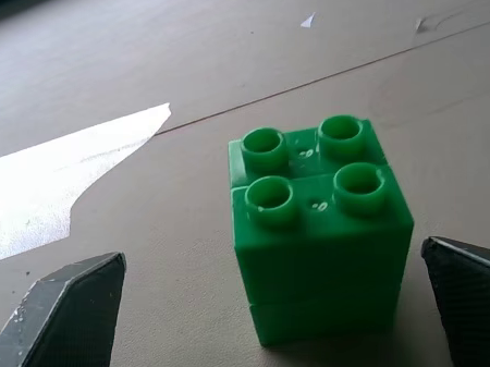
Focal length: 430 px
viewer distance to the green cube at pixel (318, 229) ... 7.9 cm
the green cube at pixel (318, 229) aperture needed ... 3.3 cm
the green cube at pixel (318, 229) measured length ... 4.8 cm
